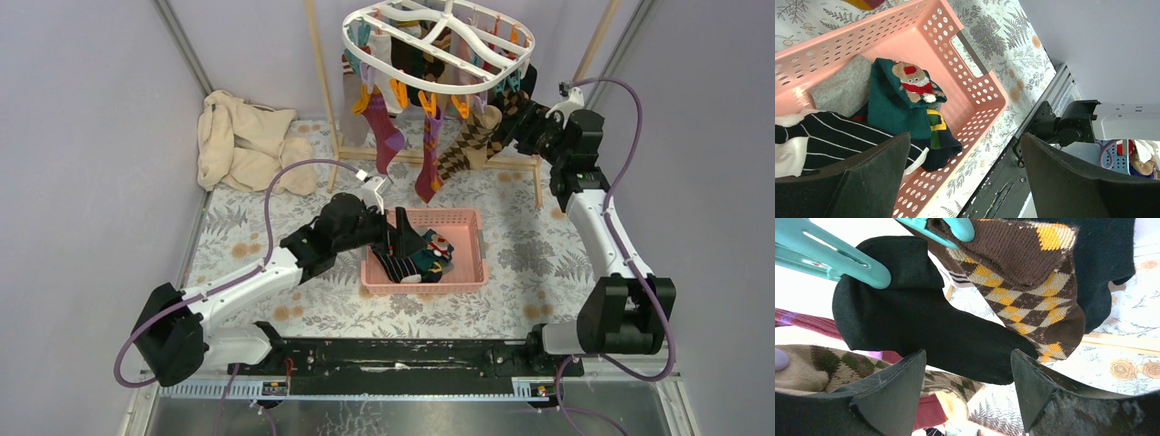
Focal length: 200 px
How far ahead, along the approach direction, is the clipped black sock at <911, 322> from the gripper fingers?
Answer:
0.009 meters
The clipped black sock at <911, 322> sits on which side of the fingers, left or right?
Answer:
left
